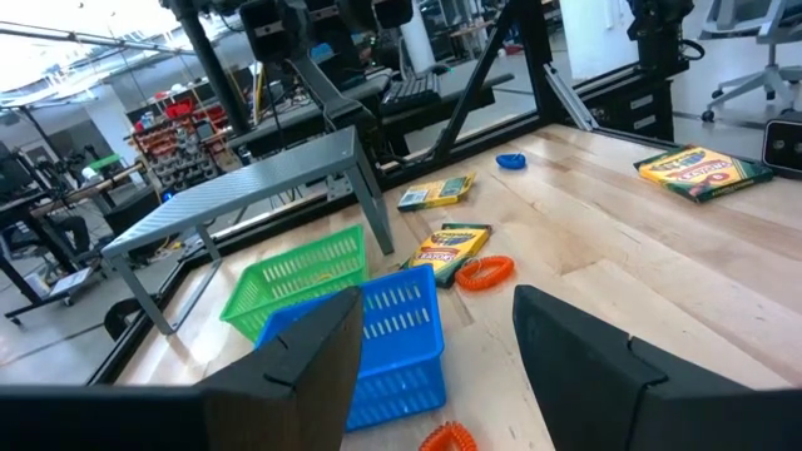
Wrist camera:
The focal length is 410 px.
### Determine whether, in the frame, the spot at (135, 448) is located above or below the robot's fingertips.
Below

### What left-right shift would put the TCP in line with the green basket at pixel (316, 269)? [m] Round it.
Left: 0.12 meters

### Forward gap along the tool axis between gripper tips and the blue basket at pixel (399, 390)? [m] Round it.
0.12 meters

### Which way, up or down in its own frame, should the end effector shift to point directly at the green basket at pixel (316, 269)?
Down

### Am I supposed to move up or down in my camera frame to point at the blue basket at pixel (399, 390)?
Down

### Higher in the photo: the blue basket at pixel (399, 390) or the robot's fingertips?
The robot's fingertips

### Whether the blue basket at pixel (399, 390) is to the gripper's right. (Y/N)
N

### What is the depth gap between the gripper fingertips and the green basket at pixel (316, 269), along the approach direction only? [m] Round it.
0.35 meters

